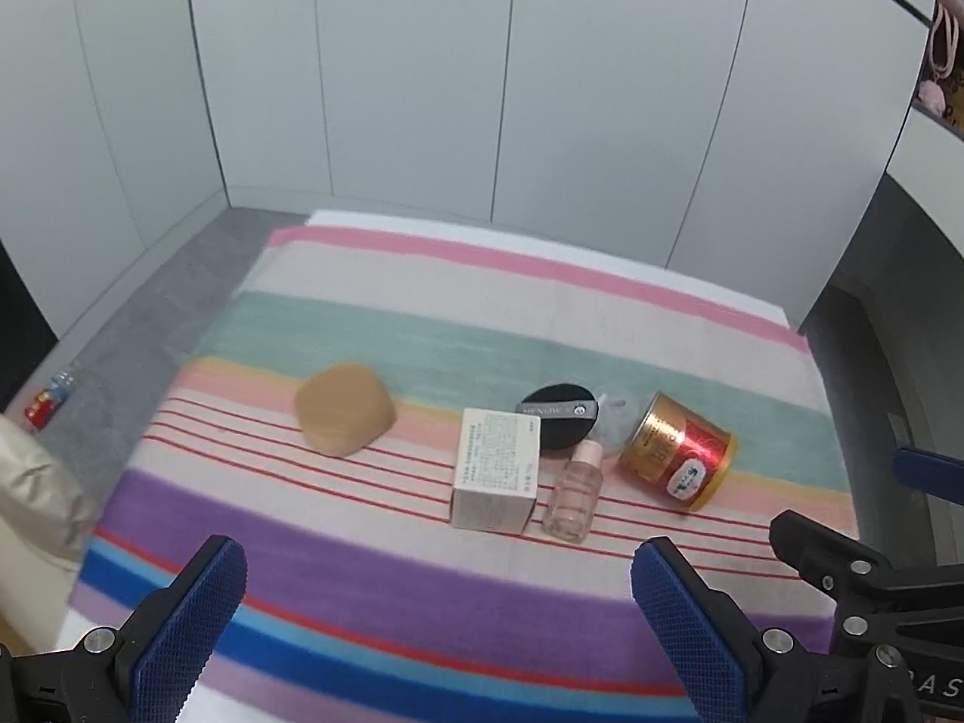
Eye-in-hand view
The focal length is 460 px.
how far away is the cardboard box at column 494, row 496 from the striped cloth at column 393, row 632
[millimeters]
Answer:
They're about 92 millimeters apart.
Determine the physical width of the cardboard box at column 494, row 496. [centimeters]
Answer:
I'd say 4.2 centimeters.
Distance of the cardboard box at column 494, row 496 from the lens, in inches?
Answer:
Its depth is about 9.0 inches.
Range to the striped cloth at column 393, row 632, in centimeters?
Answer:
Around 22.8 centimeters.
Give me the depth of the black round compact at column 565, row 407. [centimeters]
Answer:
28.8 centimeters from the camera.
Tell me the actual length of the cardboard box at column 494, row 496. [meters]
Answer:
It comes to about 0.067 meters.
